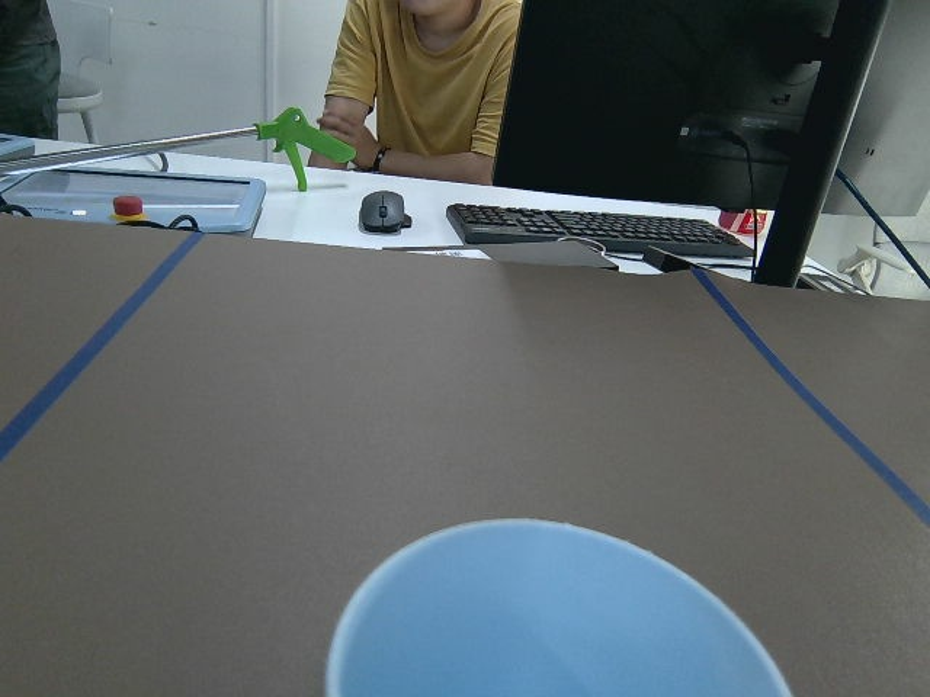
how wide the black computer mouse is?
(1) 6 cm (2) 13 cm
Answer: (1)
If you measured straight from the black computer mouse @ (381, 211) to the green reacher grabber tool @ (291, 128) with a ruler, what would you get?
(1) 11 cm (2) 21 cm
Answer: (2)
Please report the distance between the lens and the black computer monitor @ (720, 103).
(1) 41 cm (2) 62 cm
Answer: (2)
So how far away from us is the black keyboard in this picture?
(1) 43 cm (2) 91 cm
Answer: (2)
